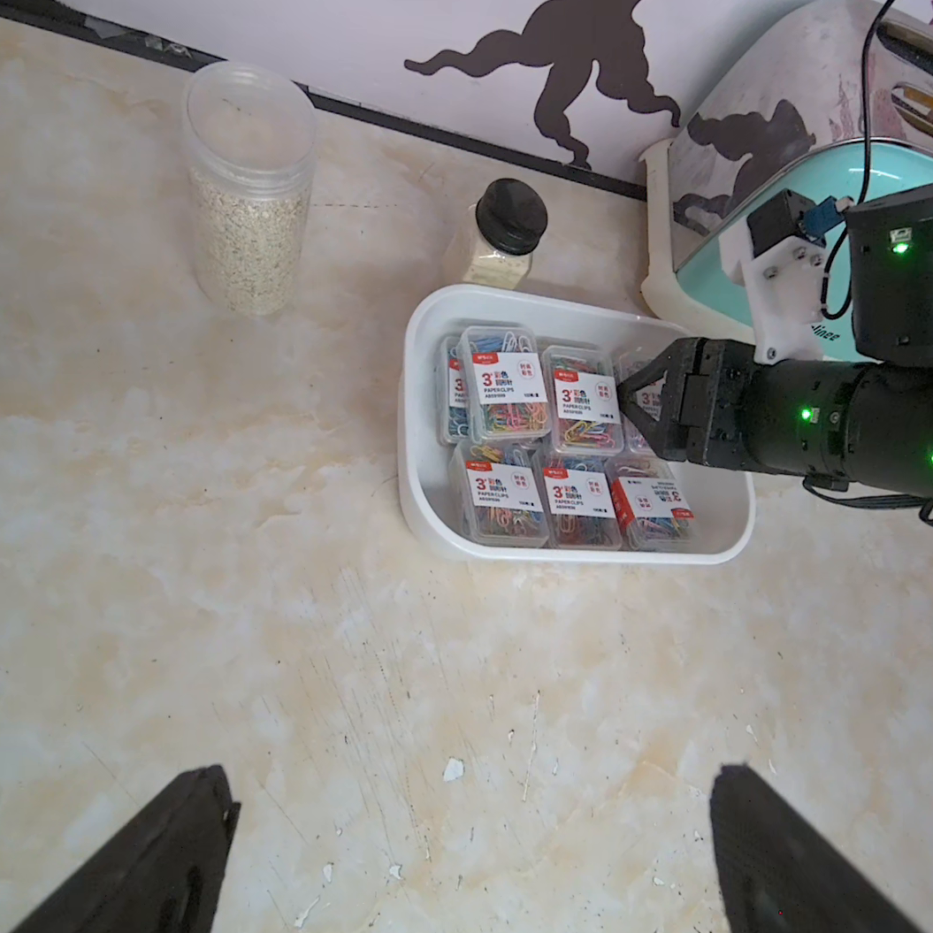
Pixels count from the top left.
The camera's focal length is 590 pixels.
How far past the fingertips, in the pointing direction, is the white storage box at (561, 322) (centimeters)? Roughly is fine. 34
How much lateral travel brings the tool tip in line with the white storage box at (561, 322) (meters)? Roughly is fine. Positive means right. 0.07
